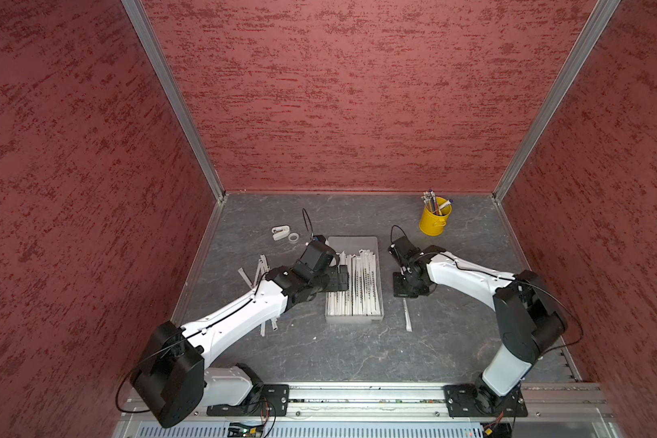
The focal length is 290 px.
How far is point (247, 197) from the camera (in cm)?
122.6
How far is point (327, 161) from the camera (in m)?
1.15
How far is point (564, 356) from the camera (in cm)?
86.3
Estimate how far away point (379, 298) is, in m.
0.91
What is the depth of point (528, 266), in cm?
107.8
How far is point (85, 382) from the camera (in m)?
0.63
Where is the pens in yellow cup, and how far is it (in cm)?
(428, 198), 97.7 cm
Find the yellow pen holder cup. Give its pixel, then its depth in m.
(431, 224), 1.051 m
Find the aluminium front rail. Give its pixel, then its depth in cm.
(577, 400), 77.5 cm
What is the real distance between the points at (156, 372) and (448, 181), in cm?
113.8
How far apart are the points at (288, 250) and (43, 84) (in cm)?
71.9
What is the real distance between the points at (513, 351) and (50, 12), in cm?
104.8
